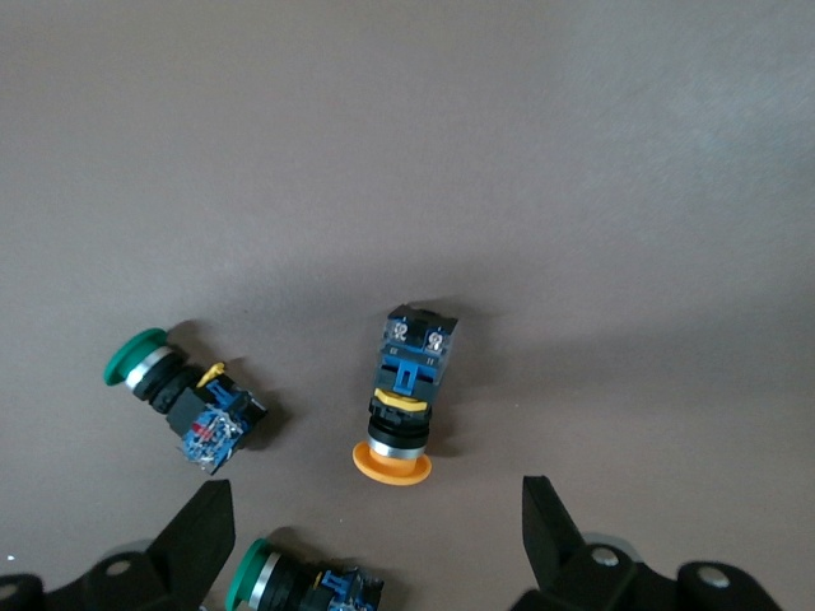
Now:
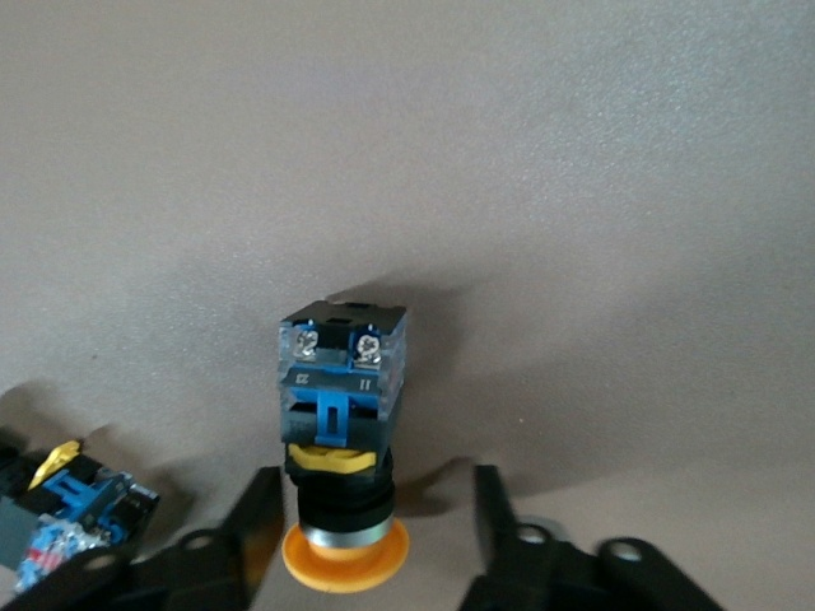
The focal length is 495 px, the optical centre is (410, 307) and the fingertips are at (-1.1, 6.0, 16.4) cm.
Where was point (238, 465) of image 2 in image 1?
[324, 399]
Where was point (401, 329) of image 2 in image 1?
[454, 331]
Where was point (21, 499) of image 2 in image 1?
[195, 391]
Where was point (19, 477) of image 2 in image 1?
[191, 378]
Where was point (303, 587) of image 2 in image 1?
[364, 476]
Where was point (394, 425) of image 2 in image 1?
[437, 391]
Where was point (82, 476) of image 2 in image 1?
[224, 386]
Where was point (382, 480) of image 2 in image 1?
[426, 421]
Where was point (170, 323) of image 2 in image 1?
[301, 299]
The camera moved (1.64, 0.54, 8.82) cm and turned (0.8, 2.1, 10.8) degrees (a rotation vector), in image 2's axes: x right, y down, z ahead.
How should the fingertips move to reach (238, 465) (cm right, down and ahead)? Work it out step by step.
In image 1: (324, 399)
Lens distortion: small
With the camera's turn undone = (324, 399) rotated by (-0.8, -2.1, -10.8) degrees = (325, 423)
Shift in x = 325 - 238 = 87 px
Pixels from centre = 325 - 410 = -85 px
Depth = (focal length · move right - pixels from centre · move ahead) / shift = (495 · 1.64 - (-85) · 8.82) / 87 = (811.8 - (-749.7)) / 87 = 1561.5 / 87 = 17.9 cm
Right of the camera = (x - centre x) · depth / focal length = (238 - 410) · 17.9 / 495 = -6.2 cm
Down from the camera = (y - centre y) · depth / focal length = (465 - 307) · 17.9 / 495 = 5.7 cm
From the fingertips = (right, down, depth) - fingertips = (-6.2, 5.7, 17.9) - (-1.1, 6.0, 16.4) = (-5.1, -0.3, 1.5) cm
Between the fingers? no
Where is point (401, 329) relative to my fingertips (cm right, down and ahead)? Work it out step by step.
In image 1: (454, 331)
Lens distortion: small
With the camera's turn undone = (454, 331) rotated by (-0.8, -2.1, -10.8) degrees = (440, 331)
Shift in x = 440 - 401 = 39 px
Pixels from centre = 440 - 410 = 30 px
Depth = (focal length · move right - pixels from centre · move ahead) / shift = (495 · 1.64 - 30 · 8.82) / 39 = (811.8 - 264.6) / 39 = 547.2 / 39 = 14.0 cm
Right of the camera = (x - centre x) · depth / focal length = (401 - 410) · 14.0 / 495 = -0.3 cm
Down from the camera = (y - centre y) · depth / focal length = (329 - 307) · 14.0 / 495 = 0.6 cm
From the fingertips = (right, down, depth) - fingertips = (-0.3, 0.6, 14.0) - (-1.1, 6.0, 16.4) = (0.8, -5.4, -2.4) cm
Between the fingers? no
